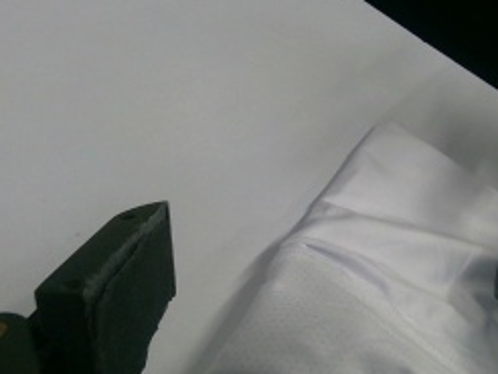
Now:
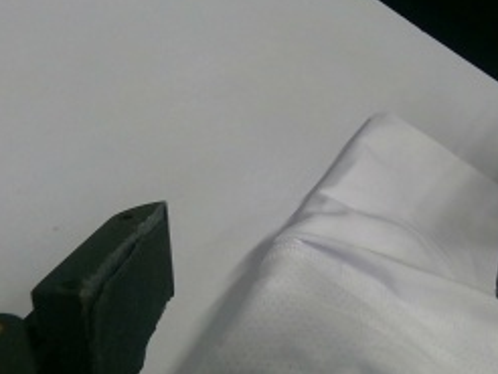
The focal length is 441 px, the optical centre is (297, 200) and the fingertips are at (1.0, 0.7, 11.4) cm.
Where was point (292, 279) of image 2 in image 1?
[297, 281]
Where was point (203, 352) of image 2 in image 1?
[216, 349]
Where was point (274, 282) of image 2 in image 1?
[280, 283]
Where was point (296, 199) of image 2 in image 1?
[303, 205]
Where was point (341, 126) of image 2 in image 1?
[344, 135]
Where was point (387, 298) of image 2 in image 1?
[388, 299]
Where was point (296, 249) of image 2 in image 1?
[301, 253]
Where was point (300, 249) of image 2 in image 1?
[305, 253]
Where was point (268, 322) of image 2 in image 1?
[275, 320]
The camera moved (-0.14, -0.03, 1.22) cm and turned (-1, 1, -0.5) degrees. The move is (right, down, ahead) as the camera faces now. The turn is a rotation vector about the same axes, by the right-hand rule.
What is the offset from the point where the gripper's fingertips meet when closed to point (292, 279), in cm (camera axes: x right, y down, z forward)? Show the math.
In image 1: (297, 281)
Lens distortion: small
With the camera's turn undone = (297, 281) rotated by (1, -1, 0.5) degrees = (289, 273)
Disparity in y = 273 - 279 = -6 px, too small to triangulate
Depth ≈ 16.7 cm
Right of the camera = (x - centre x) × depth / focal length = (292 - 297) × 16.7 / 441 = -0.2 cm
Down from the camera = (y - centre y) × depth / focal length = (279 - 200) × 16.7 / 441 = 3.0 cm
Offset = (right, down, depth) - fingertips = (-0.2, 3.0, 16.7) - (1.0, 0.7, 11.4) = (-1.2, 2.3, 5.3) cm
If I closed now, would that point be between the fingertips? no
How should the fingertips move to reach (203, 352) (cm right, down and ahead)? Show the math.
In image 1: (216, 349)
Lens distortion: small
With the camera's turn undone = (216, 349) rotated by (1, -1, 0.5) degrees = (207, 340)
Disparity in y = 340 - 352 = -12 px
Pixels from centre = 340 - 200 = 140 px
Depth = (focal length × move down - pixels from centre × move ahead) / disparity = (441 × (-0.03) - 140 × 1.22) / (-12) = (-13.23 - 170.8) / (-12) = -184.03 / (-12) = 15.3 cm
Right of the camera = (x - centre x) × depth / focal length = (203 - 297) × 15.3 / 441 = -3.3 cm
Down from the camera = (y - centre y) × depth / focal length = (352 - 200) × 15.3 / 441 = 5.3 cm
Offset = (right, down, depth) - fingertips = (-3.3, 5.3, 15.3) - (1.0, 0.7, 11.4) = (-4.3, 4.6, 3.9) cm
If I closed now, would that point be between the fingertips? no
